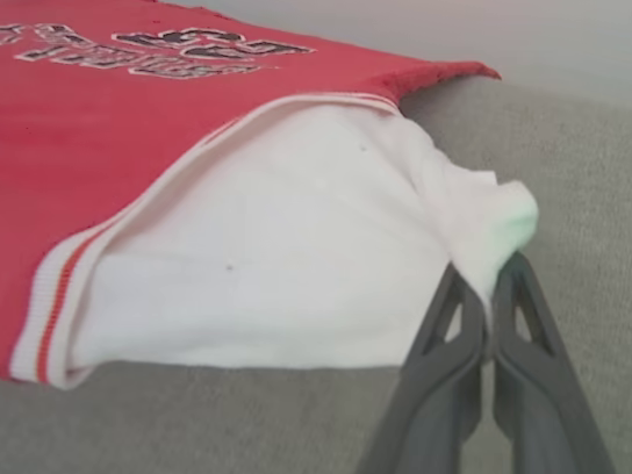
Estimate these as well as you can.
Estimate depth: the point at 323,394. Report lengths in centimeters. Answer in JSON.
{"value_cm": 24.2}

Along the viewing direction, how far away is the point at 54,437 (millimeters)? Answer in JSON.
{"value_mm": 258}

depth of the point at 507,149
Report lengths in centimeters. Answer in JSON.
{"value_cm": 29.3}

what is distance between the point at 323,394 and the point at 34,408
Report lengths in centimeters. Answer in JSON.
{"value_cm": 11.1}

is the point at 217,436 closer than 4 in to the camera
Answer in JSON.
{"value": false}

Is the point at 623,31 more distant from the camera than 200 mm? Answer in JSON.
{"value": true}

